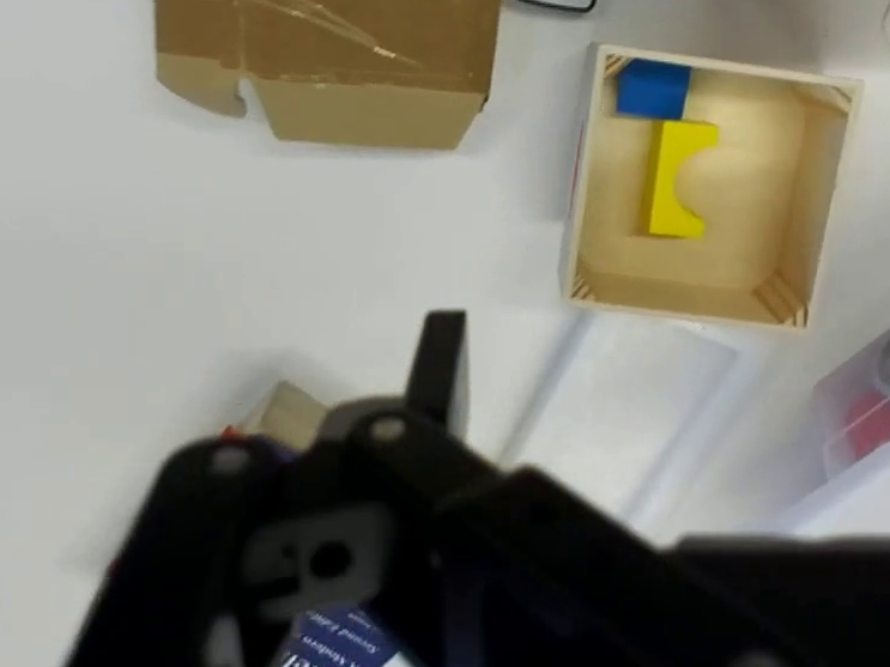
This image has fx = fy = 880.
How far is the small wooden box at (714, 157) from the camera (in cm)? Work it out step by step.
Actual size ≈ 14.0 cm
Edge pixels: (691, 318), (728, 62)
Apparent size = sqrt((728 - 691)^2 + (318 - 62)^2) = 259 px
Depth = focal length * actual size / apparent size = 880 * 14.0 / 259 = 47.6 cm
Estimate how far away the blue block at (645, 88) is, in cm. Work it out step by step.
Actual size ≈ 3.7 cm
Edge pixels: (618, 85), (687, 94)
Apparent size = sqrt((687 - 618)^2 + (94 - 85)^2) = 70 px
Depth = focal length * actual size / apparent size = 880 * 3.7 / 70 = 46.5 cm
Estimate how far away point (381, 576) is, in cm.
11.7
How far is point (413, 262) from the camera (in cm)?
52.7
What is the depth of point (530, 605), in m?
0.084
